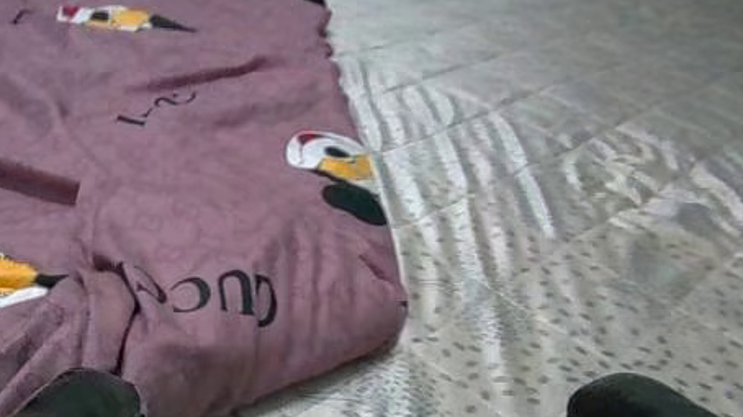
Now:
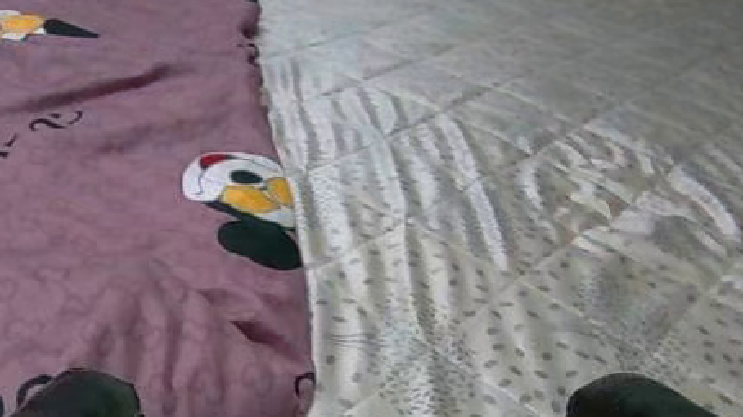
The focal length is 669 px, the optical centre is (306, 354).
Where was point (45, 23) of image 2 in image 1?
[150, 18]
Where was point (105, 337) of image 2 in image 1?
[274, 248]
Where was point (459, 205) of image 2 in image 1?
[511, 185]
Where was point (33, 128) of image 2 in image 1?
[157, 104]
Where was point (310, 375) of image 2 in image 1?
[404, 303]
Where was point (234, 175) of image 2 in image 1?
[328, 150]
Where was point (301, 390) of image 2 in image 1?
[399, 313]
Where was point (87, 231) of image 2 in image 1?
[218, 185]
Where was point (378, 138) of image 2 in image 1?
[439, 128]
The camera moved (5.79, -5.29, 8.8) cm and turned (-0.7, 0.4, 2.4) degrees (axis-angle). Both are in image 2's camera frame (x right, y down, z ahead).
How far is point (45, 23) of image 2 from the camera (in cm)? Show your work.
Match in image 1: (150, 18)
Lens distortion: small
With the camera's turn undone = (150, 18) rotated by (0.7, -0.4, -2.4) degrees = (130, 14)
Disparity in x = 130 - 45 = 85 px
Pixels from centre = 130 - 306 = -176 px
Depth = (focal length * move right - pixels from centre * move ahead) / disparity = (669 * 5.79 - (-176) * 8.8) / 85 = (3873.51 - (-1548.8)) / 85 = 5422.31 / 85 = 63.8 cm
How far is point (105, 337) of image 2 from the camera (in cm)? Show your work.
Match in image 1: (274, 248)
Lens distortion: small
With the camera's turn undone = (274, 248) rotated by (0.7, -0.4, -2.4) degrees = (265, 241)
Disparity in x = 265 - 105 = 160 px
Pixels from centre = 265 - 306 = -41 px
Depth = (focal length * move right - pixels from centre * move ahead) / disparity = (669 * 5.79 - (-41) * 8.8) / 160 = (3873.51 - (-360.8)) / 160 = 4234.31 / 160 = 26.5 cm
